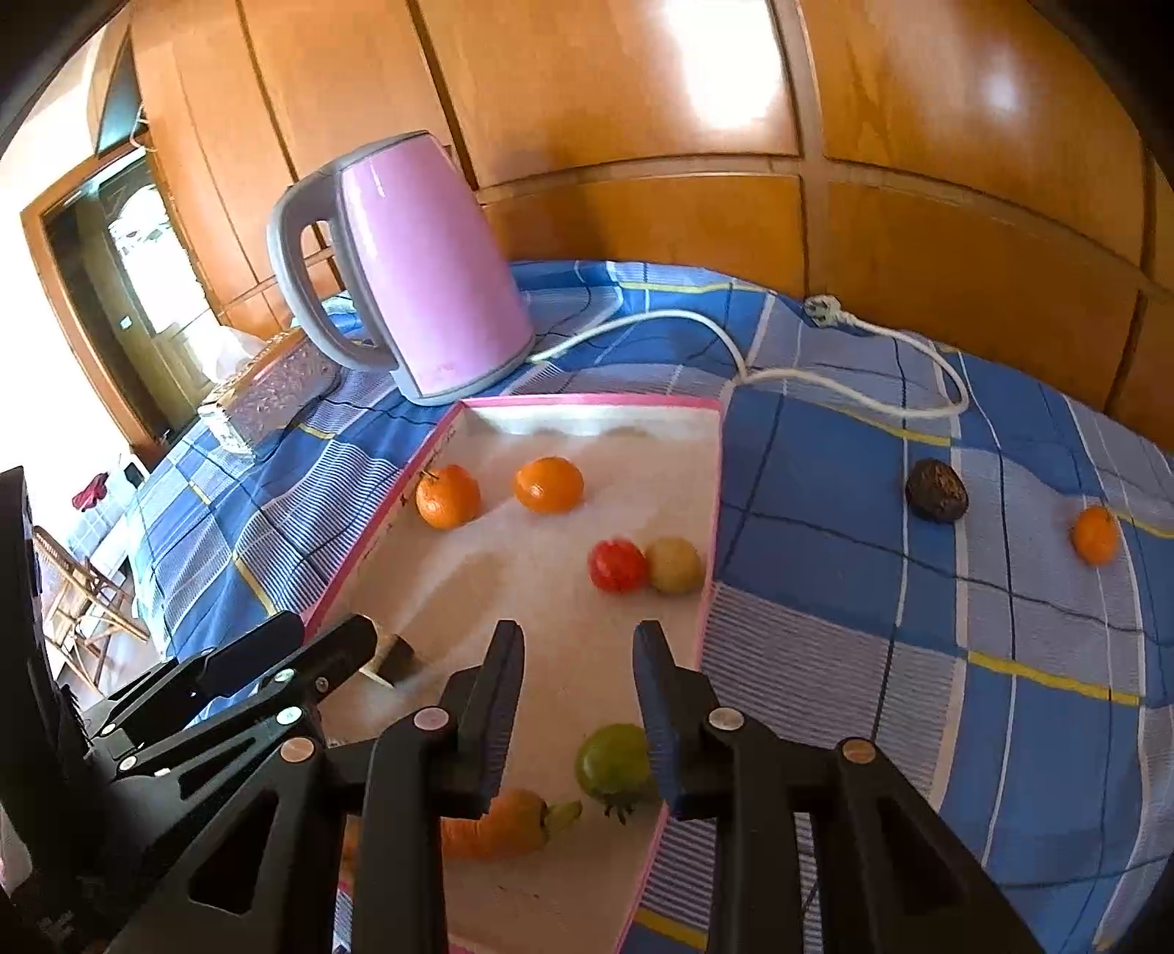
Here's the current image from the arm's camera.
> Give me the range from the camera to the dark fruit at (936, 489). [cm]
19.6cm
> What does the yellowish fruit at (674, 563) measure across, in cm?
2.6cm
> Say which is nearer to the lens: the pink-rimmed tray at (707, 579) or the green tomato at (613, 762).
The green tomato
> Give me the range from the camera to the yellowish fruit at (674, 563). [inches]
7.8in
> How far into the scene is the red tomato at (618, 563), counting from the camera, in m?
0.200m
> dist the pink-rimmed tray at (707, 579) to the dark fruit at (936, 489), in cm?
15.6cm
